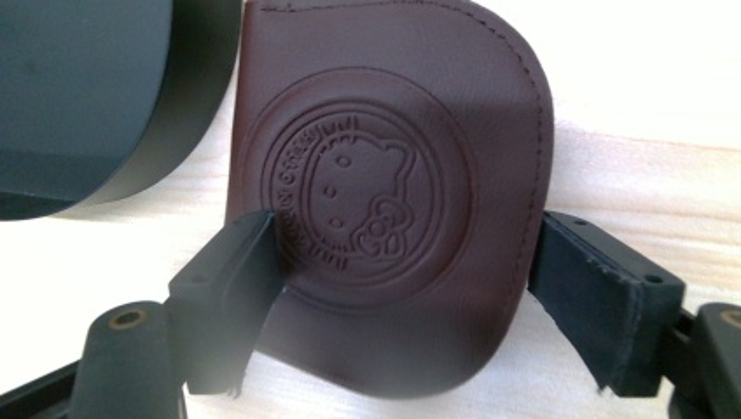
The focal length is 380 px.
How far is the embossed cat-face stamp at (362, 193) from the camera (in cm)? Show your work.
Actual span ≈ 7.7 cm
Endpoints: (230, 183), (542, 207)
Span in the image = sqrt((542 - 230)^2 + (207 - 183)^2) = 313 px
Distance = focal length * actual span / span in the image = 380 * 7.7 / 313 = 9.3 cm
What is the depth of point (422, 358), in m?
0.10
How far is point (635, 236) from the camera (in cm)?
10.8
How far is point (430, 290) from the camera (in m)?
0.10
